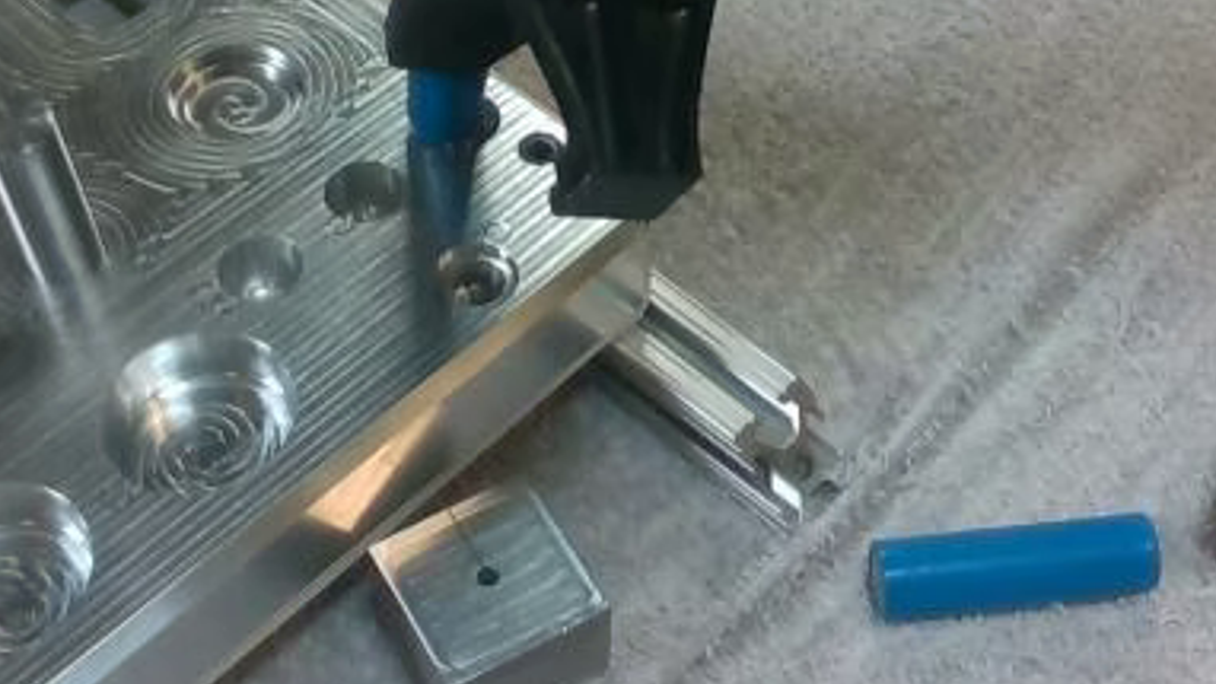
1. How wide is the blue cylinder at <1106, 555> from the gripper's point of view?
18 millimeters
2. Estimate the camera's range to the blue cylinder at <1106, 555>.
Options: 442 millimeters | 822 millimeters
442 millimeters
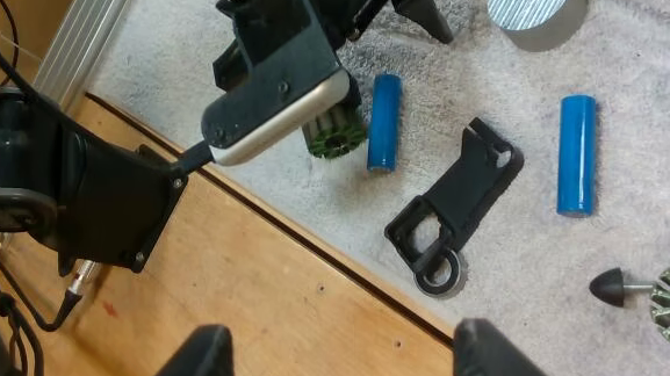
3. Estimate the camera's range to the black bracket at <488, 165>.
Options: 414 millimeters | 261 millimeters
414 millimeters
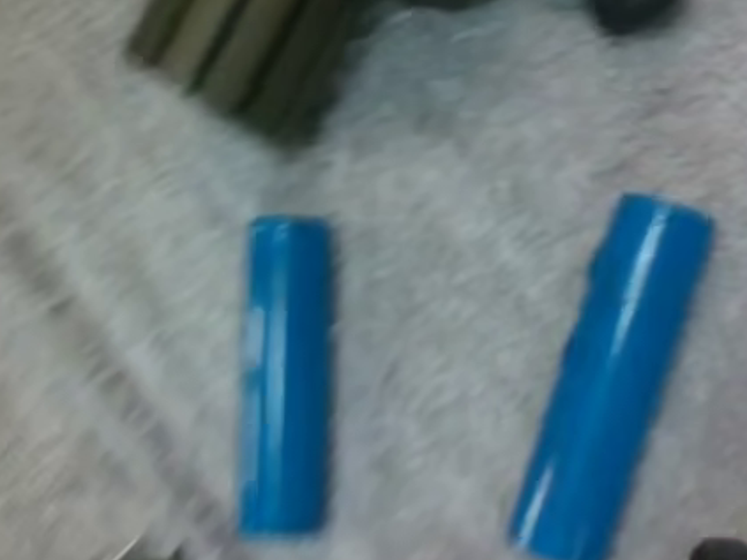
4. Estimate the camera's range to the blue cylinder at <645, 272>.
Options: 119 millimeters | 188 millimeters
188 millimeters
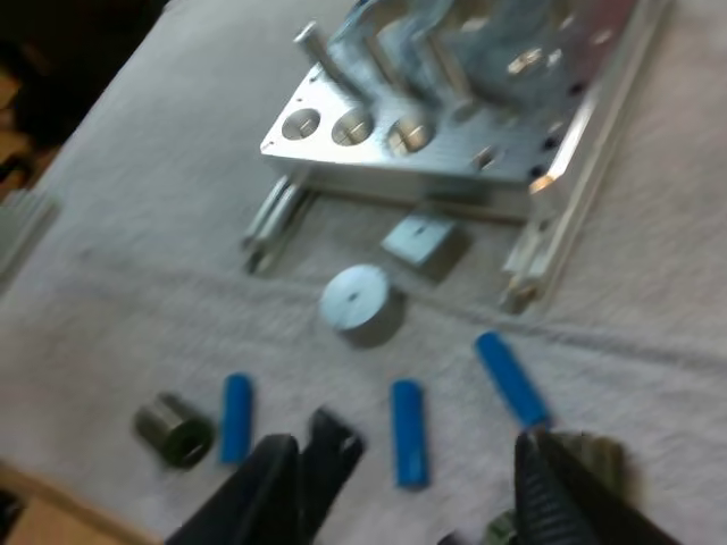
5. Estimate the camera's range to the round grey disc.
Options: 199 millimeters | 450 millimeters | 299 millimeters
450 millimeters
